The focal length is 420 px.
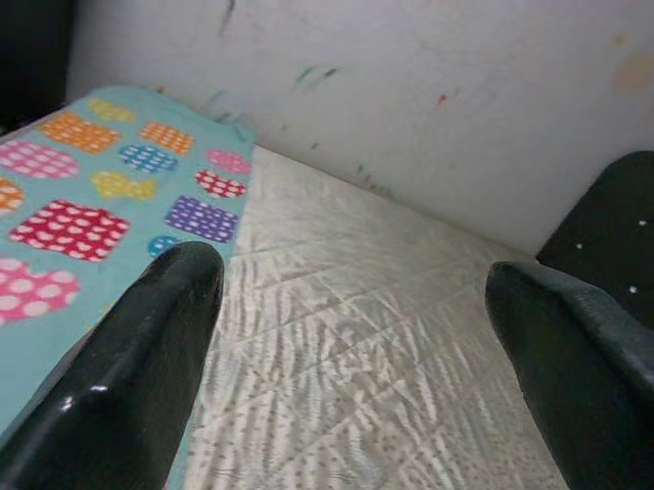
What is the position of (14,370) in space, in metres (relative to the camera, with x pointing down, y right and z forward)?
(0.126, -0.322, 0.419)

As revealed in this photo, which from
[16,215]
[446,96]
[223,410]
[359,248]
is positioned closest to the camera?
[223,410]

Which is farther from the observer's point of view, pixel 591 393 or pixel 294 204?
pixel 294 204

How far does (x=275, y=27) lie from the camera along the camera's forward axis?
118.0cm

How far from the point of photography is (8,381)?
1.338ft

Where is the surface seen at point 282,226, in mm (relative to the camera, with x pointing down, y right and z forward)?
(-44, -111, 935)

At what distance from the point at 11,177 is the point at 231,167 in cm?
48.2

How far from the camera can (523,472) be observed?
2.060ft

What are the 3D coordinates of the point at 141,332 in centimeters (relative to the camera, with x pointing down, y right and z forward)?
(1.3, -2.9, 6.3)

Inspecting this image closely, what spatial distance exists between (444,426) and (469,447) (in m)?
0.046

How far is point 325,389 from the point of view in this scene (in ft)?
1.925

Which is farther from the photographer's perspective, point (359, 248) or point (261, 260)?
point (359, 248)

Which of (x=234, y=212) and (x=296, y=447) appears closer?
(x=296, y=447)

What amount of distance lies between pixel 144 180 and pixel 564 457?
872 millimetres

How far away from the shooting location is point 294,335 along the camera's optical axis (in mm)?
652

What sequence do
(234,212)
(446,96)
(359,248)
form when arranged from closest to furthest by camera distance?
(234,212) → (359,248) → (446,96)

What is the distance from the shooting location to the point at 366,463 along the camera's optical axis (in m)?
0.515

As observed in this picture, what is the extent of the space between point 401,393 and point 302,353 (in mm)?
169

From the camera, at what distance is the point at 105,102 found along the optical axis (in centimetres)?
100.5

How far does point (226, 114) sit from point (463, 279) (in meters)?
0.862

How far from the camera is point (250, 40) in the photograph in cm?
118.8

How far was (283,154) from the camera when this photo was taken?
1358mm

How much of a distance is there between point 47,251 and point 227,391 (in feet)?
1.042
